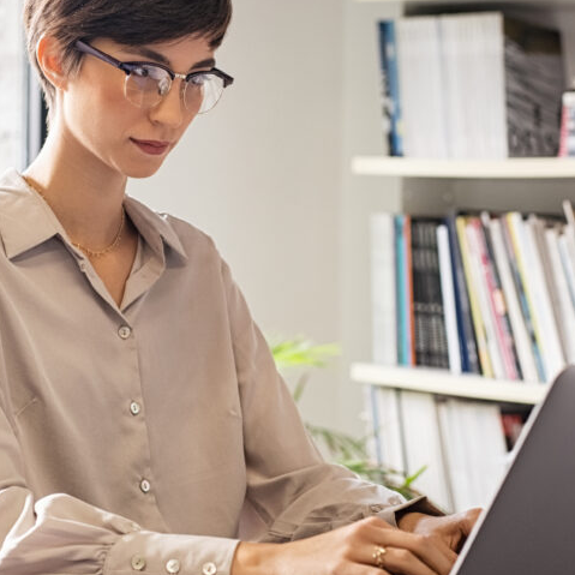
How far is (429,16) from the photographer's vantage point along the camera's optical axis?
9.08ft

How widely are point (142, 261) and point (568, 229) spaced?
1143 mm

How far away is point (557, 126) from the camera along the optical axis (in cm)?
271

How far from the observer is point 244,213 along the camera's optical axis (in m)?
2.90

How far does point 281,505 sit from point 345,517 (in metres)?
0.15

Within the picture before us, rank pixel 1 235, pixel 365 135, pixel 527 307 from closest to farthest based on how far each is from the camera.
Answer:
pixel 1 235 < pixel 527 307 < pixel 365 135

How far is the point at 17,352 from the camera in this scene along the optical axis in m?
1.46

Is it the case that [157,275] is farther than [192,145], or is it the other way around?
[192,145]

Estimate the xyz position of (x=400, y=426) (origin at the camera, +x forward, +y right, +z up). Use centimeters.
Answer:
(279, 23, -28)

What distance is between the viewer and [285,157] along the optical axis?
2975mm

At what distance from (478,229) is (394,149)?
0.26 meters

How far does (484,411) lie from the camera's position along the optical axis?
268 cm

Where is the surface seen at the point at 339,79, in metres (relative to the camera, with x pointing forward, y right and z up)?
(3.07, 0.12, 0.47)

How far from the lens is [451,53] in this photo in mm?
2688

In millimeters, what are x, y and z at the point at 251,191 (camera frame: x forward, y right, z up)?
(2913, -78, 207)

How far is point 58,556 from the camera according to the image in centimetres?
117

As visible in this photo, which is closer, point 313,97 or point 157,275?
point 157,275

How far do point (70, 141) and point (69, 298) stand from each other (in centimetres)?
20

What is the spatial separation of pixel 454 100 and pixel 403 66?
0.13m

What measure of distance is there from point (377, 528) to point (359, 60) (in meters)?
2.03

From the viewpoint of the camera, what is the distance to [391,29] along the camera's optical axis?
9.03 ft

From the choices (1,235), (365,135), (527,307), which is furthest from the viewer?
(365,135)

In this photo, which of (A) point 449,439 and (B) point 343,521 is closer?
(B) point 343,521
